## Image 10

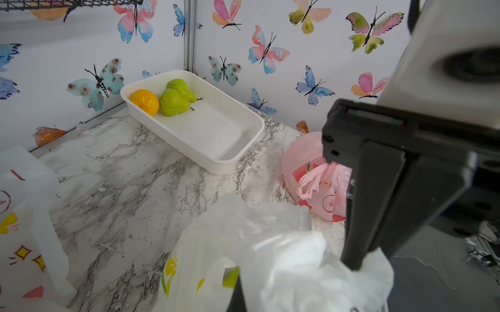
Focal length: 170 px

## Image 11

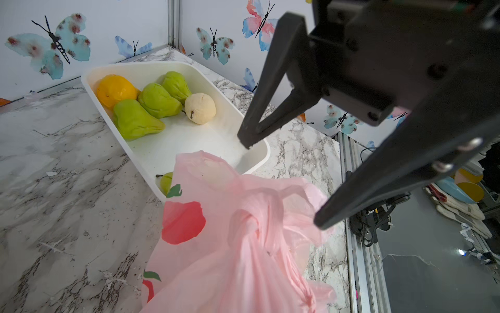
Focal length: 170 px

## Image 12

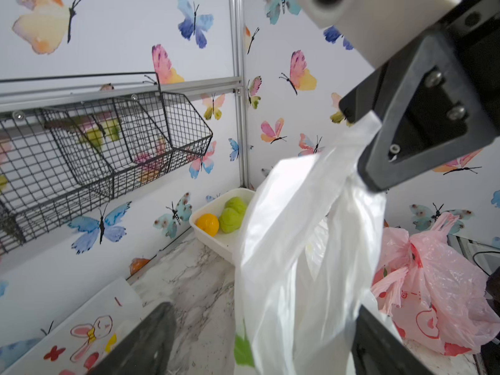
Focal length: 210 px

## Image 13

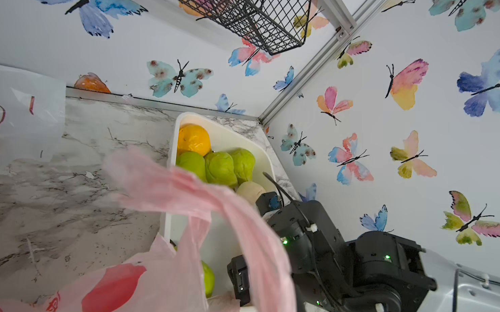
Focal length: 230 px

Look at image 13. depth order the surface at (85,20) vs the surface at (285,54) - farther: The surface at (285,54).
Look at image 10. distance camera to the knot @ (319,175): 0.42 m.
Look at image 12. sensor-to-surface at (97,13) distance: 0.40 m.
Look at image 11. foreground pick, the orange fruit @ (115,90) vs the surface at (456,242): The orange fruit @ (115,90).
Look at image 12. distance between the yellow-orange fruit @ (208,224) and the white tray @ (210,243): 0.06 m.
